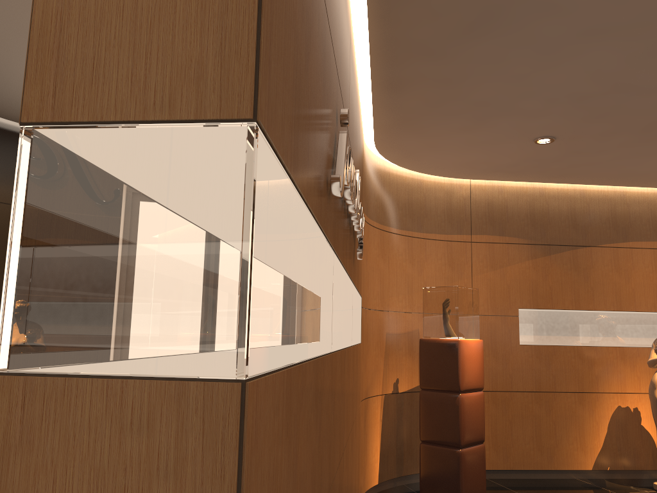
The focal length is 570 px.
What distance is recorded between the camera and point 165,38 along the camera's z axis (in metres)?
0.94

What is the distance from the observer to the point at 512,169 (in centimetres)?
613

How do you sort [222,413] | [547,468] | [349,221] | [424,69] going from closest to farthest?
[222,413], [349,221], [424,69], [547,468]

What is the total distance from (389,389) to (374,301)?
0.93 meters

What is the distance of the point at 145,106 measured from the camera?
923 mm

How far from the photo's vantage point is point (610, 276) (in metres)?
6.62

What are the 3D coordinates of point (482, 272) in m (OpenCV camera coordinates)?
(1.76, 0.30, 6.49)

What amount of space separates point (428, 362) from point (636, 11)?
11.2 feet

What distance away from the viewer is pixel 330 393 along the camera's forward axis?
2131 millimetres

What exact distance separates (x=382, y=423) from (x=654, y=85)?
3.75 m

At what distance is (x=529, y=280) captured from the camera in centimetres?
652

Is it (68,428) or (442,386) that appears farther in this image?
(442,386)

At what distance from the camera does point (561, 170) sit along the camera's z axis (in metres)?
6.11

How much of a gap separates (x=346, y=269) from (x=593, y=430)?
15.8ft

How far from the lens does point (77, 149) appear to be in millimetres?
928

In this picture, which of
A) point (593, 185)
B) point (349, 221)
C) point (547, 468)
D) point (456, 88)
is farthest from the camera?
point (593, 185)

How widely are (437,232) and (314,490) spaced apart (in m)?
5.04

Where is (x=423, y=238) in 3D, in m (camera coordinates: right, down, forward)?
(1.06, -0.09, 6.36)

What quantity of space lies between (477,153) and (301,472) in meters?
4.71

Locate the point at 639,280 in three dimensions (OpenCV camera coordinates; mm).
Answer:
(3628, 401, 6641)

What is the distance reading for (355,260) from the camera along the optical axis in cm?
397

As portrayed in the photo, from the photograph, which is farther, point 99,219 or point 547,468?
point 547,468
